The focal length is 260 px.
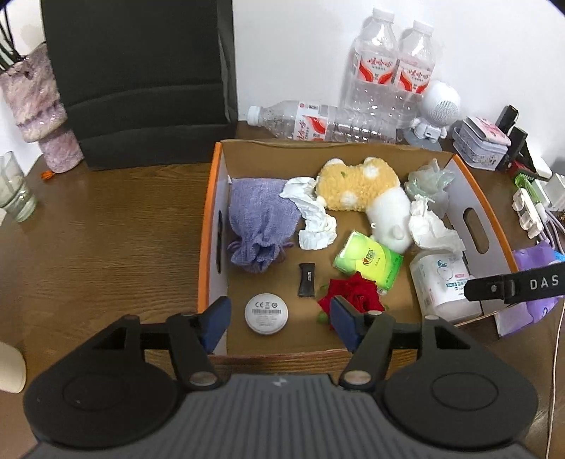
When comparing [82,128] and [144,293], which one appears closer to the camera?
[144,293]

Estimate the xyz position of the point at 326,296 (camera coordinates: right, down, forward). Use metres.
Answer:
(0.041, 0.056, 0.244)

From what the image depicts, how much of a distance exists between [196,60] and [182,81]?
33 millimetres

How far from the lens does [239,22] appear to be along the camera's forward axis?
285 millimetres

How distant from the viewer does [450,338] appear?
75 millimetres

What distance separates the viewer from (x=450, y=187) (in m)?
0.323

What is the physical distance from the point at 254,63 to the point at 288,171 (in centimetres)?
20.3

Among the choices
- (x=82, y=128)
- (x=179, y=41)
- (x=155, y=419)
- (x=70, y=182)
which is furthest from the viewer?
(x=70, y=182)

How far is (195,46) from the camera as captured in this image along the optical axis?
0.221 meters

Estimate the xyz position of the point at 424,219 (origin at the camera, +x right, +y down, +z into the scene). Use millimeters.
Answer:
(155, -19, 261)

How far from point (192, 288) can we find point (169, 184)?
0.163 m

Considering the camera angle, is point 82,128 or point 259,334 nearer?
point 259,334

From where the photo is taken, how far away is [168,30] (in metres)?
0.200

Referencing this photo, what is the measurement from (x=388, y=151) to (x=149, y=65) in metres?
0.317

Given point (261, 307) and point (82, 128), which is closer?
point (261, 307)

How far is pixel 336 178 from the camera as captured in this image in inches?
11.28

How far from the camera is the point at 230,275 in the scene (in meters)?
0.266

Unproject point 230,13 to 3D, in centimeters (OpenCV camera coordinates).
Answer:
(-7.1, -30.1, 25.3)

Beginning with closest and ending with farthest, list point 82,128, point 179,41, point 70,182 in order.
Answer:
point 179,41 → point 82,128 → point 70,182

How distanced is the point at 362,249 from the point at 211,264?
0.155 metres

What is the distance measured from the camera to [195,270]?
27.1 cm

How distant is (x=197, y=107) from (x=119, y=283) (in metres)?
0.232

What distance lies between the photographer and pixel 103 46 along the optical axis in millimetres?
195
